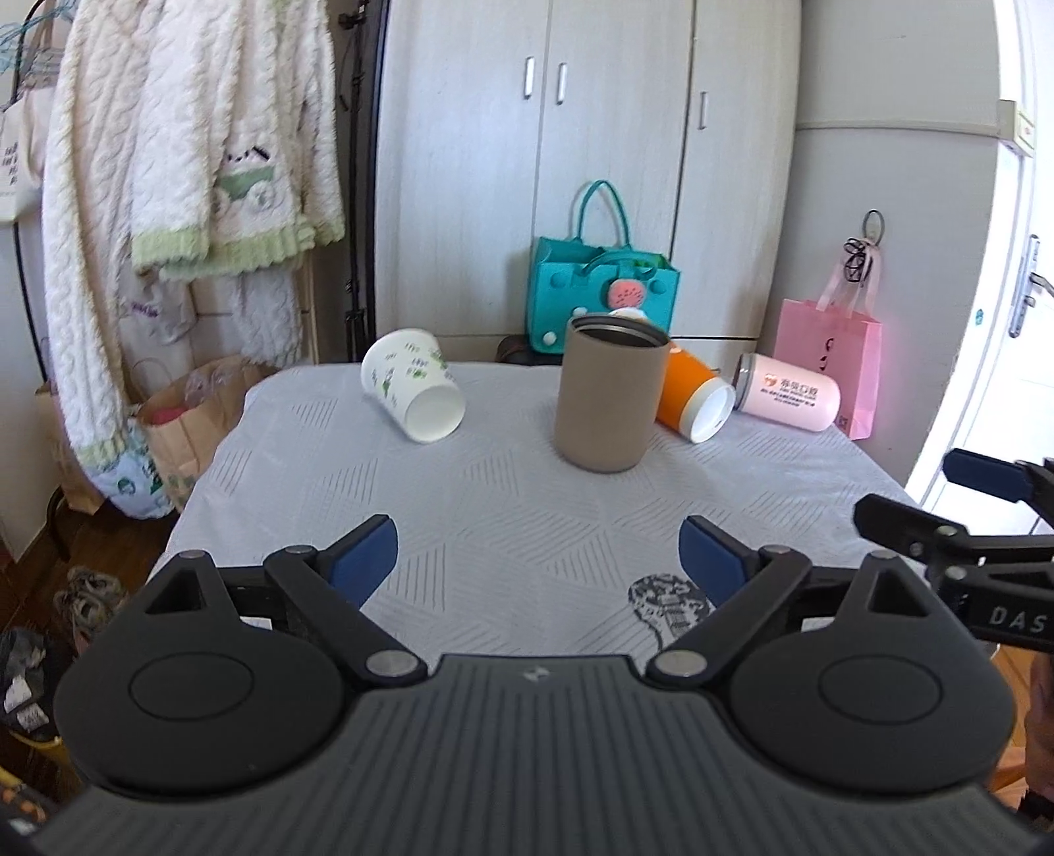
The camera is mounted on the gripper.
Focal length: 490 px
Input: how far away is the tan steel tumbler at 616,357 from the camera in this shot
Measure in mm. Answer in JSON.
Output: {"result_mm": 313}
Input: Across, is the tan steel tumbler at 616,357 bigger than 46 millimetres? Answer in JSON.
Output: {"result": true}
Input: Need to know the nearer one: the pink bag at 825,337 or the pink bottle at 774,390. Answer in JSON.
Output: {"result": "pink bottle"}
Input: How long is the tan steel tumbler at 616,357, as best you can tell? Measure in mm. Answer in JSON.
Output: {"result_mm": 113}
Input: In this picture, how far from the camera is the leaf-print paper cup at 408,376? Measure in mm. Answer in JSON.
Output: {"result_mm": 356}
